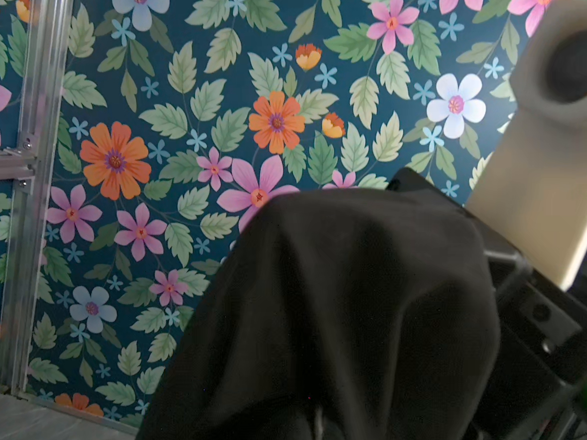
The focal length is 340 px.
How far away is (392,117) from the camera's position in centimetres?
52.1

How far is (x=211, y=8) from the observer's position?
20.59 inches

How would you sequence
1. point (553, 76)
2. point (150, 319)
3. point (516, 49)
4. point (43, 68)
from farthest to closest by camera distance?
point (150, 319) > point (43, 68) > point (516, 49) > point (553, 76)

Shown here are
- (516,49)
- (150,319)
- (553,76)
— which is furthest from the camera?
(150,319)

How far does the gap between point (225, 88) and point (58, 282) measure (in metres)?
0.452

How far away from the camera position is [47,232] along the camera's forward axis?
2.055 feet

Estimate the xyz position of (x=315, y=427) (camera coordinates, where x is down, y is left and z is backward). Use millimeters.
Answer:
(43, -5, -73)

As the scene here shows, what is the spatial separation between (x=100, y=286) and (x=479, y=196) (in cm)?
66.8

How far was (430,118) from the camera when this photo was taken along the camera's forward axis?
0.515 meters

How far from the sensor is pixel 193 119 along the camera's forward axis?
1.832 feet

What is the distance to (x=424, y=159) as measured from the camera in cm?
52.8

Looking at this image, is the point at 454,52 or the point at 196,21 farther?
the point at 196,21

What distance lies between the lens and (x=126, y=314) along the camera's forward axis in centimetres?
64.2

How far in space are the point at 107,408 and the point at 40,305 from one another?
0.753 feet

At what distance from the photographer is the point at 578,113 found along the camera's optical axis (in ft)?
0.319

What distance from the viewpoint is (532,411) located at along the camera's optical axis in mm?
103

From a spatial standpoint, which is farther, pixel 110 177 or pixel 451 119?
pixel 110 177

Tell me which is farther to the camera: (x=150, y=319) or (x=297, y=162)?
(x=150, y=319)

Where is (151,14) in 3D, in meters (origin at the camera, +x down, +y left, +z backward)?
(-0.292, 0.213, -0.536)

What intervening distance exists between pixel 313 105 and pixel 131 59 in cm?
29.4

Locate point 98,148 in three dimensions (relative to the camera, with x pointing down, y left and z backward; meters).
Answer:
(-0.111, 0.322, -0.586)

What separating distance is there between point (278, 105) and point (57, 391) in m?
0.679

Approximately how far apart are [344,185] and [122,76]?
15.29 inches
